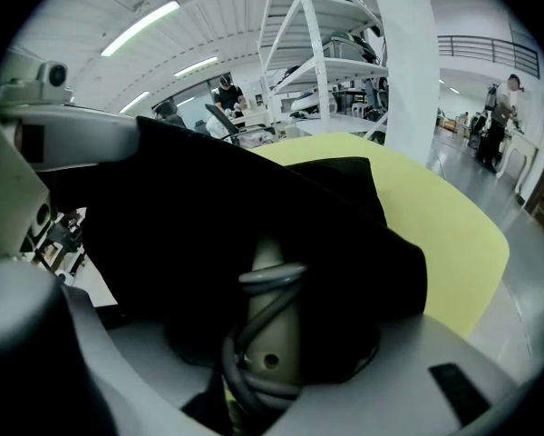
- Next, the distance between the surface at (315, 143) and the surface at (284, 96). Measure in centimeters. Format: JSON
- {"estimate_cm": 535.1}
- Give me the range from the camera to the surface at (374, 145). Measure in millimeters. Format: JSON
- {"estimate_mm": 328}
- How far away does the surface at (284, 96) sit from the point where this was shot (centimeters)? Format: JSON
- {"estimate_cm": 390.8}
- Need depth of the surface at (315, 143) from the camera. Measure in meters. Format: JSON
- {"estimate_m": 0.414}
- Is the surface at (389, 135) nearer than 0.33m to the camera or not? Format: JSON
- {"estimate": false}
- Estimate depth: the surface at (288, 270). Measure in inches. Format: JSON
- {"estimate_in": 3.5}
